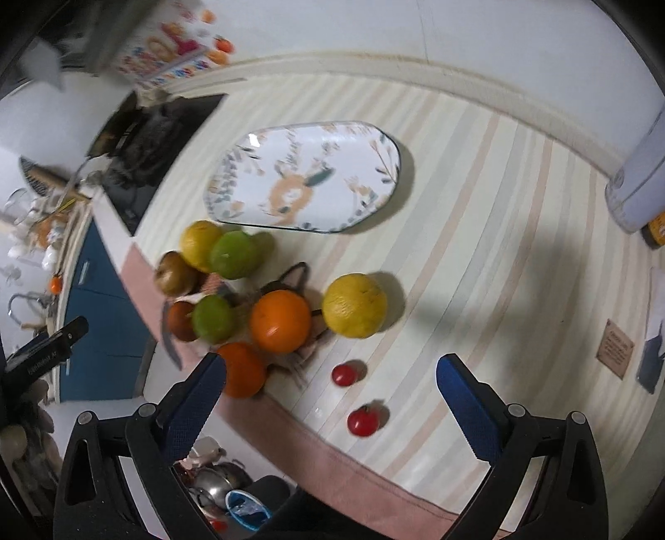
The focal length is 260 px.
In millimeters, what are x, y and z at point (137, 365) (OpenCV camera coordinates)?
(-1326, 572, 1326)

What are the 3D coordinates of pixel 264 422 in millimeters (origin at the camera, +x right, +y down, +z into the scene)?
(-78, 163, 261)

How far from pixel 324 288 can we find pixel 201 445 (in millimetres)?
1378

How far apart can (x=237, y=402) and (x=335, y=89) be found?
48.8 cm

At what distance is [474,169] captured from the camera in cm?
24.2

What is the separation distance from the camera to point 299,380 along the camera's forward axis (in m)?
0.26

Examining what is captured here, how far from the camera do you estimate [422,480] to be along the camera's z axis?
19.2 centimetres

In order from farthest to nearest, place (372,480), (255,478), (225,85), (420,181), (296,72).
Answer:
(255,478)
(225,85)
(296,72)
(420,181)
(372,480)

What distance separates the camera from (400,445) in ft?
0.69

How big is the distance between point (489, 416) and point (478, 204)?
0.776 ft

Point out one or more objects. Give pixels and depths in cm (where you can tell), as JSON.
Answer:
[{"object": "striped counter", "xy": [477, 232], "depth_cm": 22.9}, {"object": "grey can", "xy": [636, 195]}, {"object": "oval floral plate", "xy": [305, 176], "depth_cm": 30.3}, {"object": "yellow citrus", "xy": [353, 306], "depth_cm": 21.2}, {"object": "small card", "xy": [615, 349]}]

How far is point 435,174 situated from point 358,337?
0.650 feet

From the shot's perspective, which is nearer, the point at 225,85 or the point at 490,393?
the point at 490,393

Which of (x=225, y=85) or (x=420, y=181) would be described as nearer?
(x=420, y=181)

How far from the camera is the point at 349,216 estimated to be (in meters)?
0.27

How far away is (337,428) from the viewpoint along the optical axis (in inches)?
9.23

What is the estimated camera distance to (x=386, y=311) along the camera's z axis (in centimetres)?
24.5

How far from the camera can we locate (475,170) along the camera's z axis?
0.24 m
